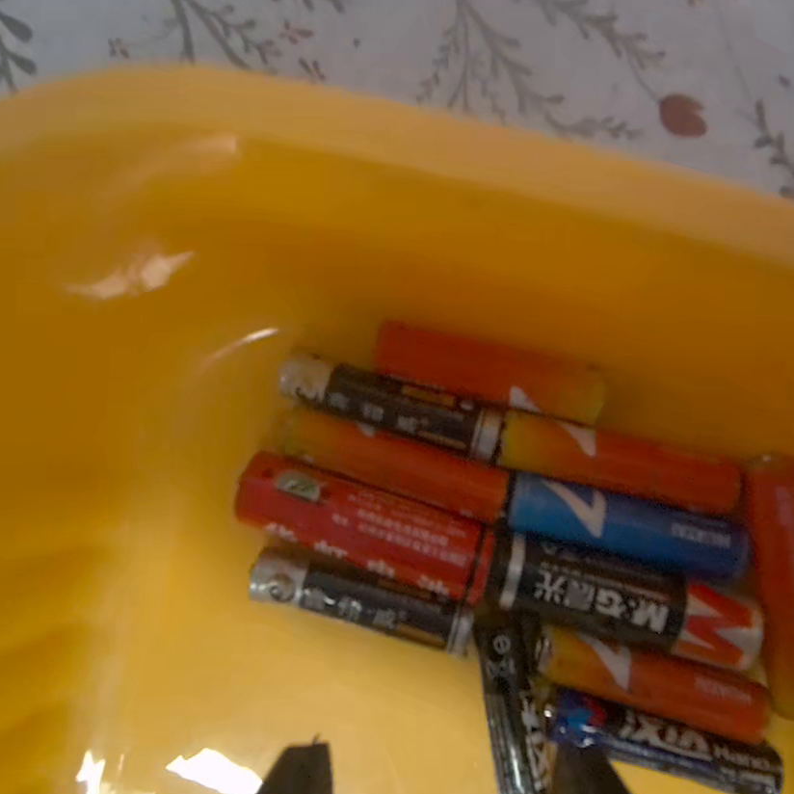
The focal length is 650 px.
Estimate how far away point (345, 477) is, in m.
0.122
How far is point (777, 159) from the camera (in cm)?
12.8
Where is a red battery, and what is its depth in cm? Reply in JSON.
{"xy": [385, 533], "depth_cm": 11.8}
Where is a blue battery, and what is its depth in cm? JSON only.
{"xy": [681, 541], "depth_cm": 11.9}
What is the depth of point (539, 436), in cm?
12.0
